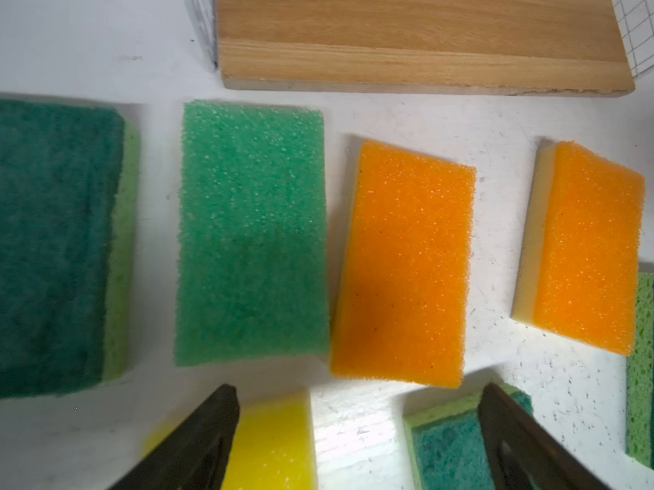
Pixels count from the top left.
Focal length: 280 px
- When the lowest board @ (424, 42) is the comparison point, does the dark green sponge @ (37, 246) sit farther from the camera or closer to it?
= closer
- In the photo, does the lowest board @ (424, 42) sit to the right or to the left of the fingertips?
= right
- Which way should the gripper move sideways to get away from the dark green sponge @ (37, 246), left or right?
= right
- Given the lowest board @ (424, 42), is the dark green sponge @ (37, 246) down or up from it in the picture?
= down
